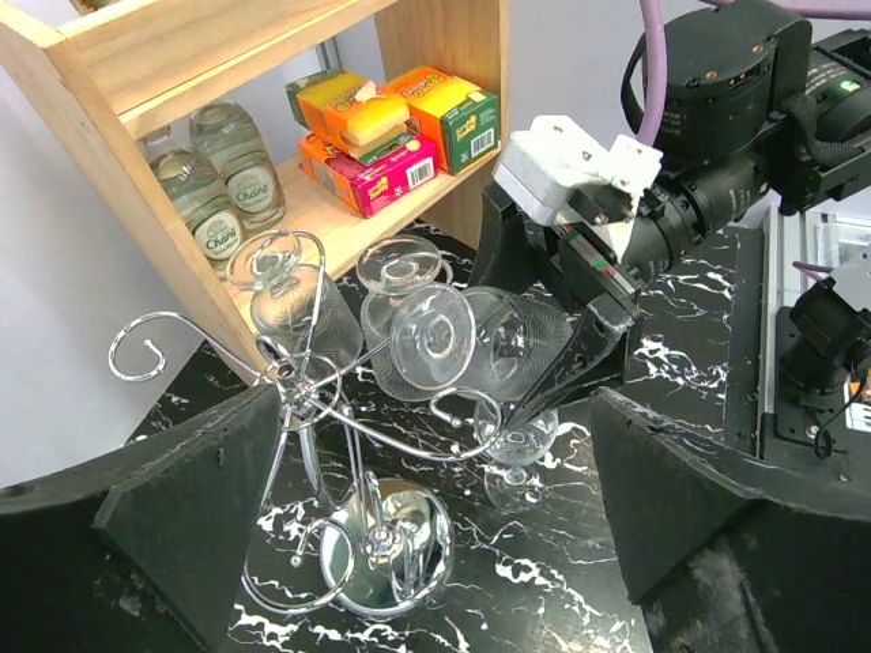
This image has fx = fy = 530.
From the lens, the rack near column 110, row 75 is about 12.6 inches away.
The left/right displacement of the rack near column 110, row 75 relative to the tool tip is 7.8 inches to the left.
